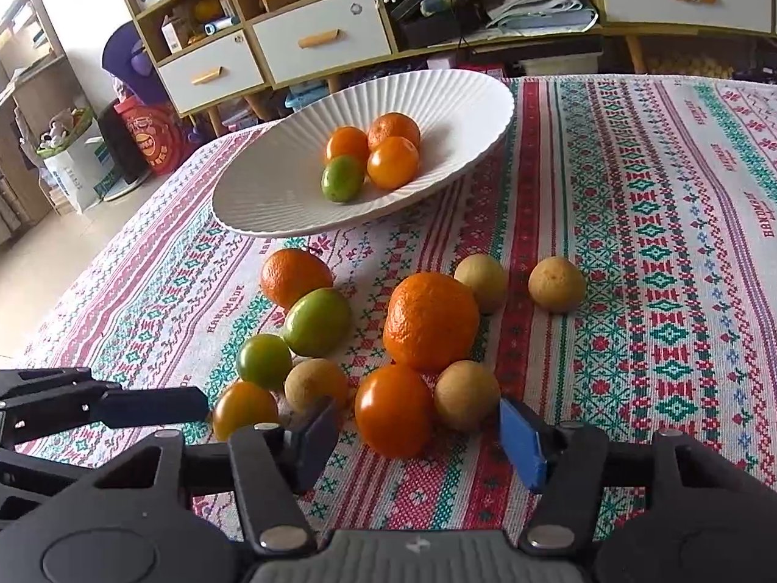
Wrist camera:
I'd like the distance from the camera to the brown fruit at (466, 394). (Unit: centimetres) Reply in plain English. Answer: The range from the camera to the brown fruit at (466, 394) is 16 cm.
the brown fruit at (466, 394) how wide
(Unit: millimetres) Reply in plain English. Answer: The physical width of the brown fruit at (466, 394) comes out to 25 mm.
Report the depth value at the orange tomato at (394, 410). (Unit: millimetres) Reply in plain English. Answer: The camera sees the orange tomato at (394, 410) at a depth of 157 mm.
